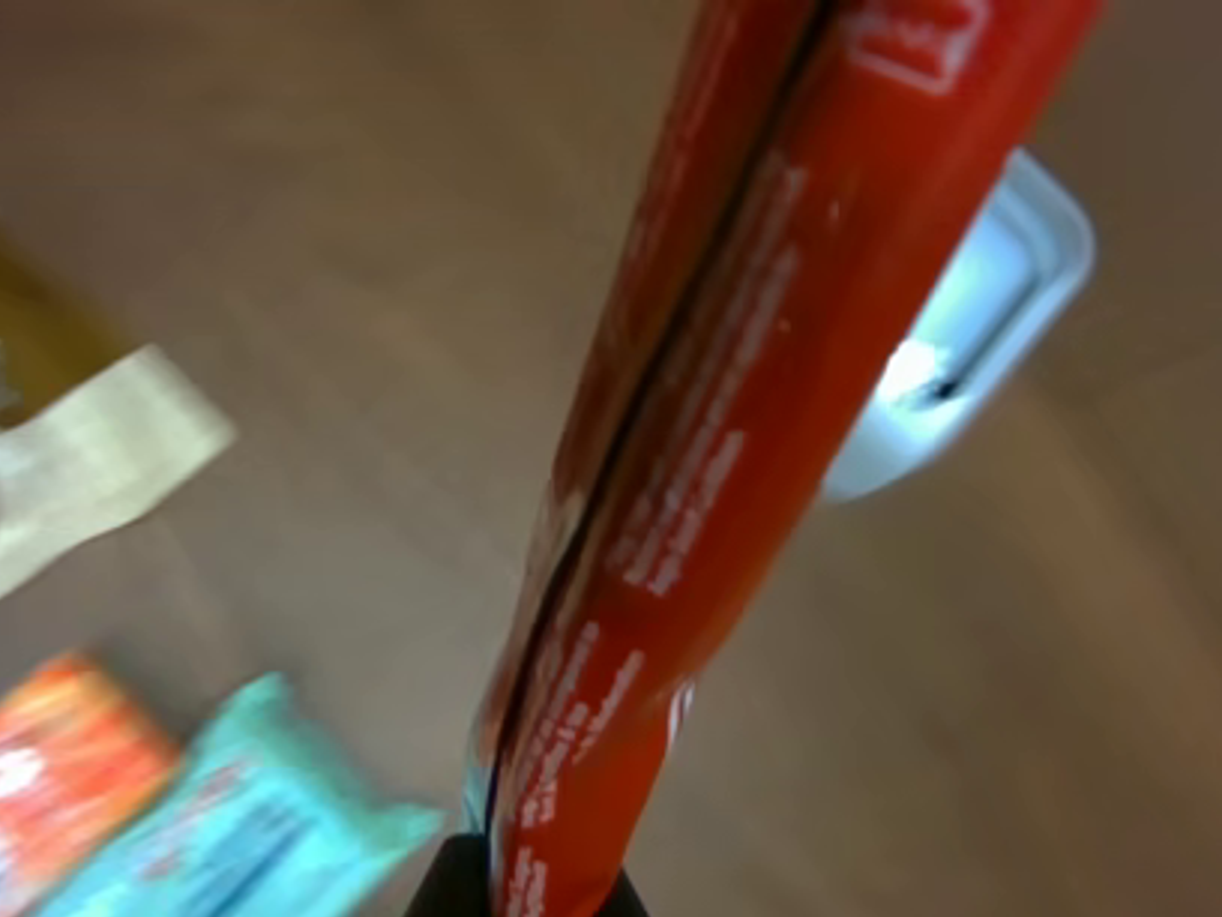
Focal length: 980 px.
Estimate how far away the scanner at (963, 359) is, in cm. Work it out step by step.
Physical size ≈ 12.8 cm
Edge pixels: (890, 483), (1065, 190)
Size in pixels = √((1065 - 890)² + (483 - 190)²) = 341 px
Distance from the camera = focal length · physical size / size in pixels = 980 · 12.8 / 341 = 36.8 cm
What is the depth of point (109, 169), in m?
0.350
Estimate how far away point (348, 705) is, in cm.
34.1
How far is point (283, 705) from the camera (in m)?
0.327
